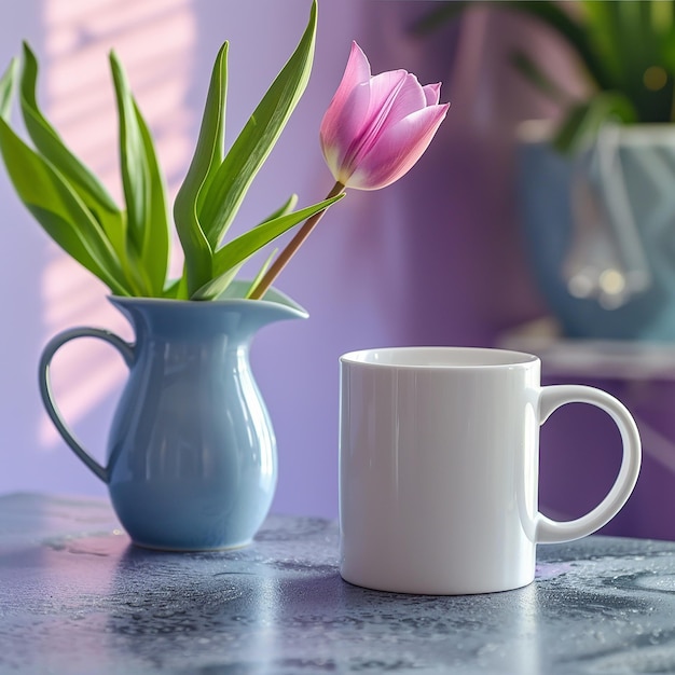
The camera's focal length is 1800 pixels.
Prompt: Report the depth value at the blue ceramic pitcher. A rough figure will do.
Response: Estimated at 80 centimetres.

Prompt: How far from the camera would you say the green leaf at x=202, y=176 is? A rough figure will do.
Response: Roughly 77 centimetres.

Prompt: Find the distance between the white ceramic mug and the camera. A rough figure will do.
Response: Looks like 74 centimetres.

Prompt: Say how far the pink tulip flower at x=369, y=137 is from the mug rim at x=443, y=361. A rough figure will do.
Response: They're about 12 centimetres apart.

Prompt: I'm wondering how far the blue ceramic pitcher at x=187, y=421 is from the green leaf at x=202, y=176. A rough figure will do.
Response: 11 centimetres

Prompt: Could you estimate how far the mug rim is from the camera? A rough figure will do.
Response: About 81 centimetres from the camera.

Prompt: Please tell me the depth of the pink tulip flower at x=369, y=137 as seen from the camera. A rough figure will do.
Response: The depth is 75 centimetres.

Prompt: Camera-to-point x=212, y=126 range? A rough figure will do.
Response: I'd say 77 centimetres.

